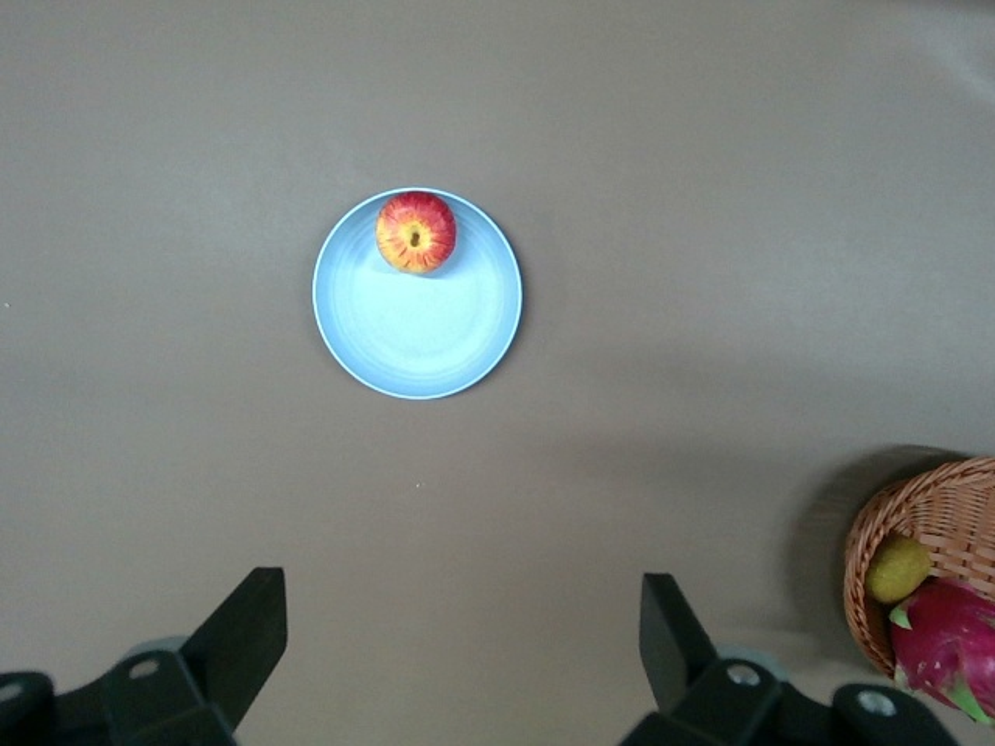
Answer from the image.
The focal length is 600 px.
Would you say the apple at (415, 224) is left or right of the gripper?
For the apple at (415, 224), it's left.
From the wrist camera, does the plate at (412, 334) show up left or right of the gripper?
Left, no doubt.
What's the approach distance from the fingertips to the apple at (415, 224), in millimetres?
Around 378 mm to go.
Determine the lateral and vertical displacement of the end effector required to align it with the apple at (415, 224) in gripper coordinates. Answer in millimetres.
It's 66 mm left and 165 mm up.
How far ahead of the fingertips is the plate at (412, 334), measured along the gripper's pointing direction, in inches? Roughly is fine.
17 in more.
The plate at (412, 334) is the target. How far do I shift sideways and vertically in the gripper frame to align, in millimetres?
Shift 78 mm left and 68 mm up.
